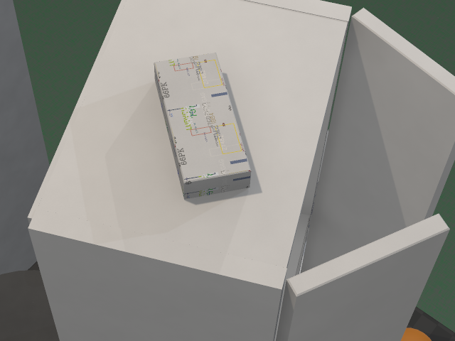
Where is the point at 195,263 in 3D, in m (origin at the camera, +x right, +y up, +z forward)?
(-0.021, -0.062, 0.637)

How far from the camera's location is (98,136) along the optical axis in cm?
69.3

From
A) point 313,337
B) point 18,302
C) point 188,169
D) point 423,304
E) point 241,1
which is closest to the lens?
point 188,169

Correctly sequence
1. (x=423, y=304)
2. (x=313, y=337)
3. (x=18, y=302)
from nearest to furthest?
(x=313, y=337) → (x=18, y=302) → (x=423, y=304)

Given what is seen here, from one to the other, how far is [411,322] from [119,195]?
28.51 inches

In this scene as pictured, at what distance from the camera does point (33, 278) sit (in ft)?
4.22

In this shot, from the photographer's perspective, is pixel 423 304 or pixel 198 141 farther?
pixel 423 304

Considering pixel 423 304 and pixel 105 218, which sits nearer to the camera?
pixel 105 218

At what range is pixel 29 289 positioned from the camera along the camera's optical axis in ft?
4.21

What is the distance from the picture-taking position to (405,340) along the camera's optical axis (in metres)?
1.20

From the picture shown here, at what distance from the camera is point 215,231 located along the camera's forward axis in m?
0.65

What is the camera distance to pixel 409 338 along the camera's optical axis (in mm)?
1203

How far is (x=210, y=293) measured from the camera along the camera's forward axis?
660mm

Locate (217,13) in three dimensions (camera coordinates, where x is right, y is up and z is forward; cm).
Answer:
(-0.8, 12.4, 76.1)

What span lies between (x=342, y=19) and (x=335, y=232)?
304mm

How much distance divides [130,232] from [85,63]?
1.94 meters

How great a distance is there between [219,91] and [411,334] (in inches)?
24.69

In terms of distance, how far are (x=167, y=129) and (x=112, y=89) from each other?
0.186ft

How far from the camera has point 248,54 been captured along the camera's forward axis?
29.11 inches

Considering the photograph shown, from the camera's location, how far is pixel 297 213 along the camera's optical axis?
0.66m

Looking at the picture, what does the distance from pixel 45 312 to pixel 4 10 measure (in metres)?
0.50

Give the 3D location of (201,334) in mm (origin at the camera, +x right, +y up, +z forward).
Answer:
(-19, -122, 720)

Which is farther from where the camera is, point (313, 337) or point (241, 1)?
point (241, 1)
